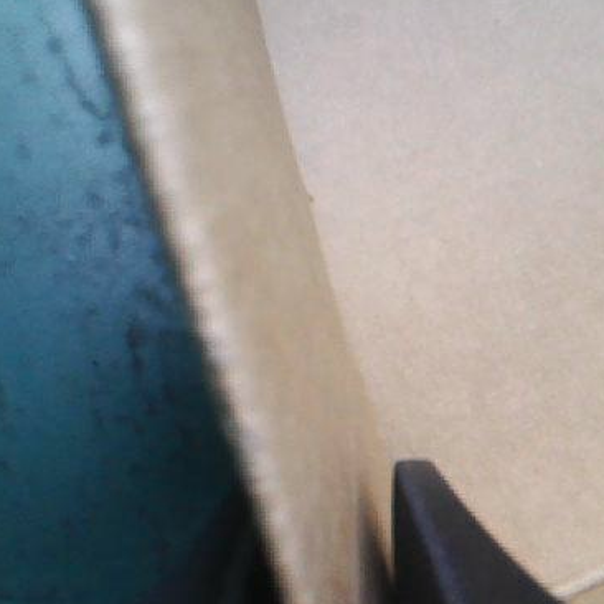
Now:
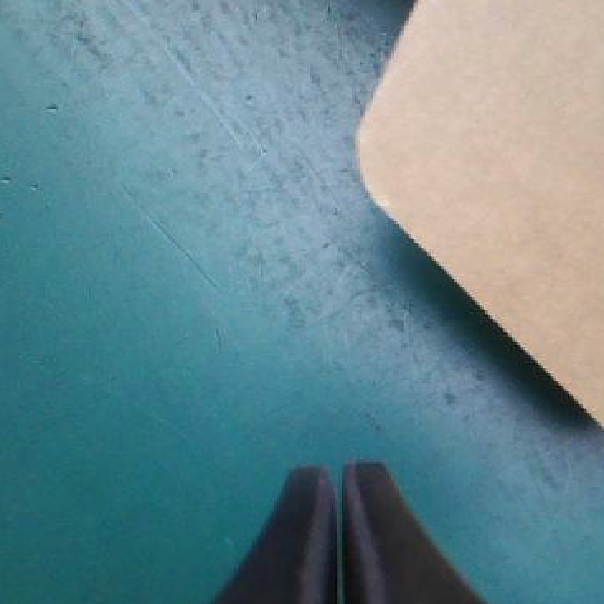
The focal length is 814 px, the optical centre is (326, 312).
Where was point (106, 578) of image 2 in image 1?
out of view
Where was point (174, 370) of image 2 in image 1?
out of view
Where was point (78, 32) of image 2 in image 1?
out of view
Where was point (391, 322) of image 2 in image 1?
out of view
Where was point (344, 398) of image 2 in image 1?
out of view
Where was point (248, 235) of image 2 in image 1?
out of view
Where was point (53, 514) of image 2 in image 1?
out of view
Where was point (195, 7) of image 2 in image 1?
out of view
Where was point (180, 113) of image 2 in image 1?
out of view
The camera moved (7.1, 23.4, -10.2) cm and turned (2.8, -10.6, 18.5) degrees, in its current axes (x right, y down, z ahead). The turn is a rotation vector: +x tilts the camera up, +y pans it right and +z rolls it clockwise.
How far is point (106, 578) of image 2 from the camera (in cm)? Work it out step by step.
Same point in image 1: out of view, so can't triangulate
Estimated depth ~ 27.3 cm
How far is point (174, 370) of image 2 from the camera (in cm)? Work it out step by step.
Same point in image 1: out of view, so can't triangulate
Estimated depth ~ 27.8 cm
